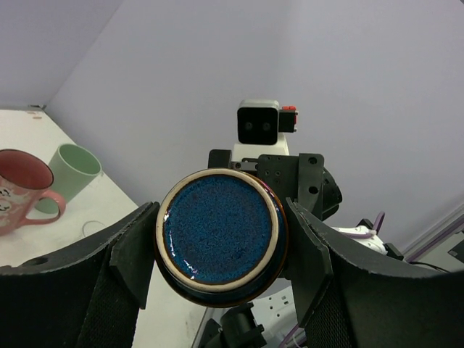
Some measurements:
Flicking between left and right images of a stereo camera here, which would appear to jump less: the dark blue mug @ [221, 233] or the orange mug @ [26, 177]? Answer: the orange mug
Is the x-value of the dark blue mug @ [221, 233] larger than that of the orange mug @ [26, 177] in the image? Answer: yes
Suppose the lens is sharp at the distance of the orange mug @ [26, 177]. Is the dark blue mug @ [221, 233] blurry from being in front of the focus or behind the focus? Answer: in front of the focus
Sweeping across the picture rightward, which of the dark blue mug @ [221, 233] or the orange mug @ [26, 177] gets touched last? Answer: the dark blue mug
